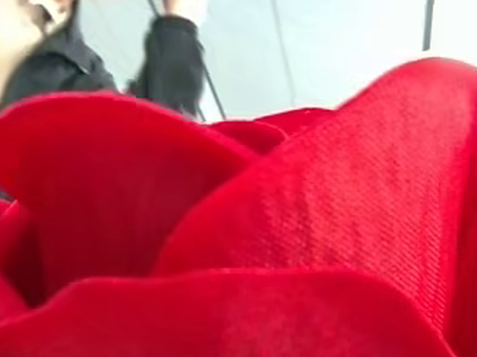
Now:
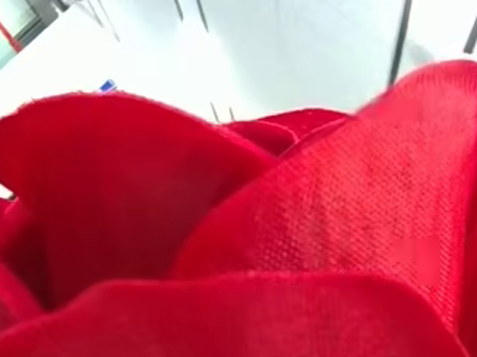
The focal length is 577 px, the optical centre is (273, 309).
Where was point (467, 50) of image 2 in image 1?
out of view
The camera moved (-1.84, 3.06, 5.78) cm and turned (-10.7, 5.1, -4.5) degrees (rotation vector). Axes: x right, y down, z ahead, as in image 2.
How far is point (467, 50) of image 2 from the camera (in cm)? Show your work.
Match in image 1: out of view, so can't triangulate
Depth by eye ~ 233.0 cm
